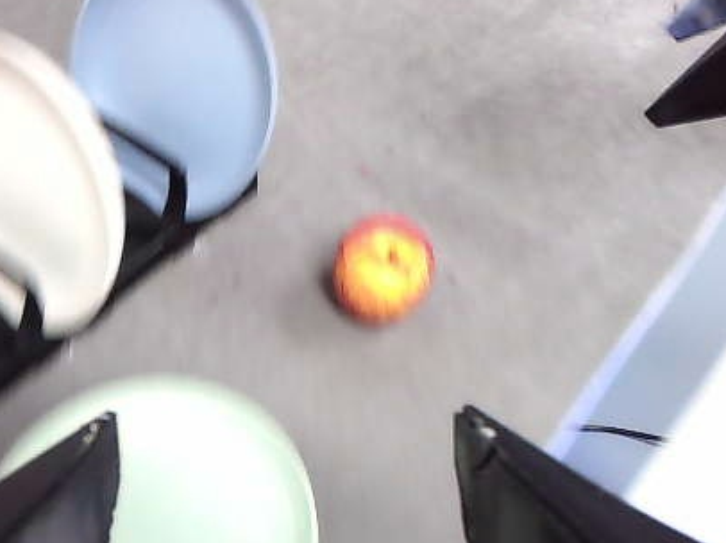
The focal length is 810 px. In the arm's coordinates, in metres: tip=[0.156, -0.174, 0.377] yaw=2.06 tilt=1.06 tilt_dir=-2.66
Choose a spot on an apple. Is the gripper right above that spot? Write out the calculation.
Apple: pixel (385, 258)
Going straight down, the gripper lands: below the picture
Error right in the picture ≈ 0.068 m
Error up in the picture ≈ 0.302 m
Picture right, in the arm's axes = (cos(yaw), sin(yaw)) = (cos(2.06), sin(2.06)) = (-0.470, 0.883)
Picture up, in the arm's axes = (-sin(yaw), cos(yaw)) = (-0.883, -0.470)
Move = error right · picture right + error up · picture up = 0.068 · (-0.470, 0.883) + 0.302 · (-0.883, -0.470) = (-0.299, -0.082) m
Target = tip + move = (0.156, -0.174) + (-0.299, -0.082) = (-0.143, -0.256) m
Distance to move = √((-0.299)² + (-0.082)²) = 0.310 m
Lined up (within 0.02 m)? 0.310 ≥ 0.02, so no
